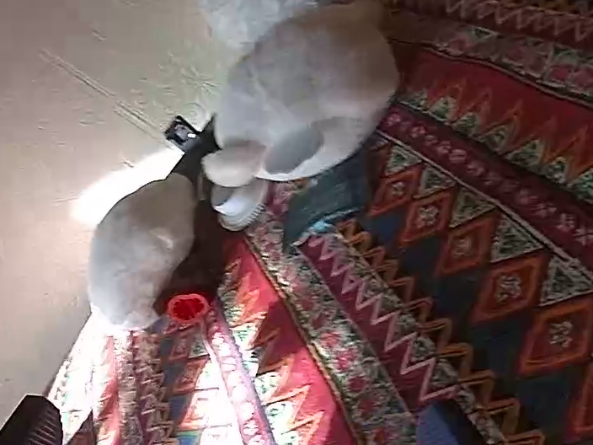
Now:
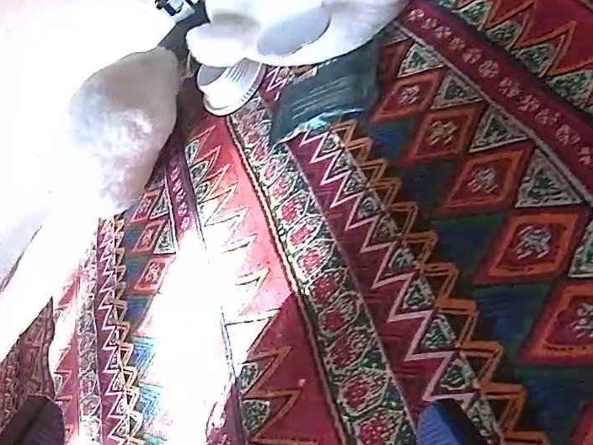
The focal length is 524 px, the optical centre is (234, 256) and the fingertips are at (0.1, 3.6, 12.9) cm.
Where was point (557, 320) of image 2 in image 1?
[535, 340]
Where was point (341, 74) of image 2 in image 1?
[338, 181]
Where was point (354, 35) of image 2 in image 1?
[345, 147]
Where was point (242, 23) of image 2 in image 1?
[250, 147]
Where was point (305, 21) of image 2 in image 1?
[302, 140]
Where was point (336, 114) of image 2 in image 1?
[338, 215]
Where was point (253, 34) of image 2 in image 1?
[261, 156]
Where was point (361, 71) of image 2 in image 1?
[354, 176]
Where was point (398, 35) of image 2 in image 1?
[380, 141]
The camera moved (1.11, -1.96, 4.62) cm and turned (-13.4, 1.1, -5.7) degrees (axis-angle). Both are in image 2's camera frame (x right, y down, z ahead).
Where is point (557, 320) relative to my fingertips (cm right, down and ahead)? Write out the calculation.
Match in image 1: (535, 340)
Lens distortion: too large to triangulate
Depth by eye ≈ 15.2 cm
Right of the camera ≈ 10.9 cm
Down from the camera ≈ 2.2 cm
From the fingertips = (right, down, depth) - fingertips = (10.9, 2.2, 15.2) - (0.1, 3.6, 12.9) = (10.8, -1.4, 2.3) cm
Between the fingers? no
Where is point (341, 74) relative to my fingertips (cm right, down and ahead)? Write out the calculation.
Match in image 1: (338, 181)
Lens distortion: too large to triangulate
Depth by eye ≈ 28.5 cm
Right of the camera ≈ 6.2 cm
Down from the camera ≈ -10.5 cm
From the fingertips = (right, down, depth) - fingertips = (6.2, -10.5, 28.5) - (0.1, 3.6, 12.9) = (6.1, -14.1, 15.6) cm
Between the fingers? no
